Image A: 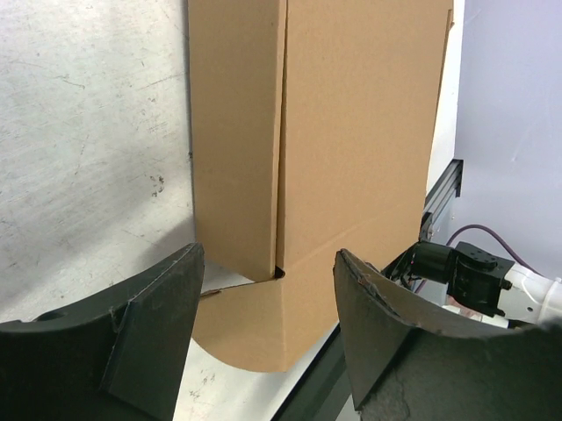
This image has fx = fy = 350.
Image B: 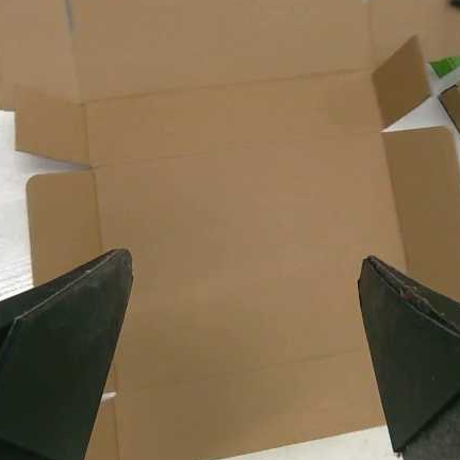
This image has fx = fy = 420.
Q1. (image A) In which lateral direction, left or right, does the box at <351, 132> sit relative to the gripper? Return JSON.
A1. {"result": "right"}

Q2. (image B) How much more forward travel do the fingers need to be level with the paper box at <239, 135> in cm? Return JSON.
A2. {"result_cm": 19.5}

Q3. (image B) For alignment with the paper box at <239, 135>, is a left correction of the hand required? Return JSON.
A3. {"result": true}

